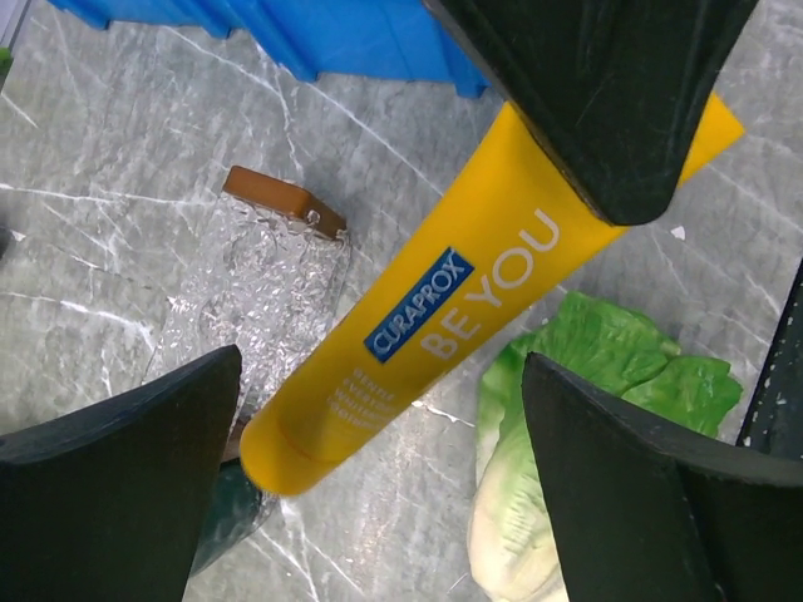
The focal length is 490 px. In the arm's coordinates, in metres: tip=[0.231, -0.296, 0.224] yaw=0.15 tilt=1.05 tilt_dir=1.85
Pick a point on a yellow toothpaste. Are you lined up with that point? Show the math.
Yellow toothpaste: at (439, 320)
Where the gripper would land if lowered straight down: (380, 362)
Gap right in the picture: about 0.025 m
Gap up in the picture: about 0.008 m
Picture right, in the arm's axes = (cos(yaw), sin(yaw)) = (cos(0.15), sin(0.15)) = (0.989, 0.149)
Picture up, in the arm's axes = (-sin(yaw), cos(yaw)) = (-0.149, 0.989)
Move = gap right * picture right + gap up * picture up = 0.025 * (0.989, 0.149) + 0.008 * (-0.149, 0.989) = (0.024, 0.012) m
Goal = tip + move = (0.231, -0.296) + (0.024, 0.012) = (0.255, -0.284) m
Distance to move = sqrt(0.024^2 + 0.012^2) = 0.027 m
Lined up (within 0.02 m)? 0.027 >= 0.02, so no
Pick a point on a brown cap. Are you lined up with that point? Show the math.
Brown cap: at (279, 197)
Where the gripper would land if lowered straight down: (380, 362)
Gap right in the picture: about -0.102 m
Gap up in the picture: about 0.108 m
Picture right, in the arm's axes = (cos(yaw), sin(yaw)) = (cos(0.15), sin(0.15)) = (0.989, 0.149)
Picture up, in the arm's axes = (-sin(yaw), cos(yaw)) = (-0.149, 0.989)
Move = gap right * picture right + gap up * picture up = -0.102 * (0.989, 0.149) + 0.108 * (-0.149, 0.989) = (-0.117, 0.092) m
Goal = tip + move = (0.231, -0.296) + (-0.117, 0.092) = (0.114, -0.204) m
Distance to move = sqrt((-0.117)^2 + 0.092^2) = 0.149 m
Lined up (within 0.02 m)? 0.149 >= 0.02, so no
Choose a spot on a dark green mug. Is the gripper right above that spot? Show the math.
Dark green mug: at (240, 533)
Where the gripper would land if lowered straight down: (380, 362)
Gap right in the picture: about -0.154 m
Gap up in the picture: about -0.112 m
Picture right, in the arm's axes = (cos(yaw), sin(yaw)) = (cos(0.15), sin(0.15)) = (0.989, 0.149)
Picture up, in the arm's axes = (-sin(yaw), cos(yaw)) = (-0.149, 0.989)
Move = gap right * picture right + gap up * picture up = -0.154 * (0.989, 0.149) + (-0.112) * (-0.149, 0.989) = (-0.136, -0.134) m
Goal = tip + move = (0.231, -0.296) + (-0.136, -0.134) = (0.095, -0.430) m
Distance to move = sqrt((-0.136)^2 + (-0.134)^2) = 0.191 m
Lined up (within 0.02 m)? 0.191 >= 0.02, so no
